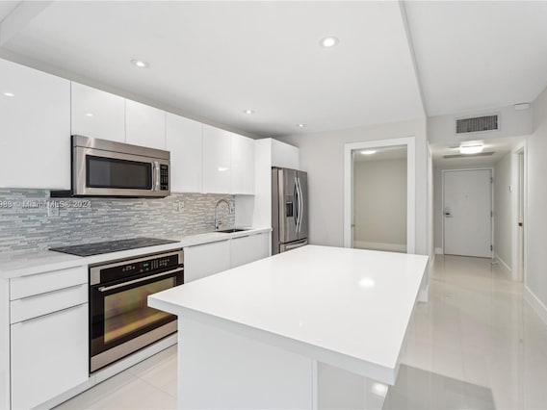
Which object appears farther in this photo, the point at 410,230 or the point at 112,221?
the point at 410,230

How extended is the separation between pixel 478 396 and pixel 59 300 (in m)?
2.79

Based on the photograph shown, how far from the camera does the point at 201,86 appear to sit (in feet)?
8.92

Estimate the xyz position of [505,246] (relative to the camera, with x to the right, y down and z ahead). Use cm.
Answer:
(433, 78, 536)

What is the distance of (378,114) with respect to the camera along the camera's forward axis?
3.56m

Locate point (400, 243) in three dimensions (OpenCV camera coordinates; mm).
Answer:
(3175, 953, 7201)

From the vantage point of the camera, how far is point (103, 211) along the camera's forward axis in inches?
102

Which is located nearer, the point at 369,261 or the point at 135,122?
the point at 369,261

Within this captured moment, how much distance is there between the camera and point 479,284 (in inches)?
174

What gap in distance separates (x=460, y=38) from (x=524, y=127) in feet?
7.72

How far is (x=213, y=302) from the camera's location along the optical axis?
3.83 ft

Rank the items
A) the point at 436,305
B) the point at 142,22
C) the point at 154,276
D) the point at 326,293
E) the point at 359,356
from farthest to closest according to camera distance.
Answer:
the point at 436,305, the point at 154,276, the point at 142,22, the point at 326,293, the point at 359,356

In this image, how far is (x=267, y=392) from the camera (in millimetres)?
1084

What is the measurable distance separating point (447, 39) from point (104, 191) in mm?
2827

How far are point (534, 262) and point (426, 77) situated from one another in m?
2.67

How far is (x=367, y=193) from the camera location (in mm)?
7650

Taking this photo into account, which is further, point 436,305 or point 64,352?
point 436,305

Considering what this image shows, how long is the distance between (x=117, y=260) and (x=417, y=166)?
3.51 m

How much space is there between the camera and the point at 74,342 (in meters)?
1.90

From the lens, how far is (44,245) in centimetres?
220

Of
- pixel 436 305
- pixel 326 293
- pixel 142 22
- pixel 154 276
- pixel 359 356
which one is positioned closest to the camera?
pixel 359 356

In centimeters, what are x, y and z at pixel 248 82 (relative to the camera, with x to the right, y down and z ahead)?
(-22, -112, 263)

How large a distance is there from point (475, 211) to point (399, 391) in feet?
19.4
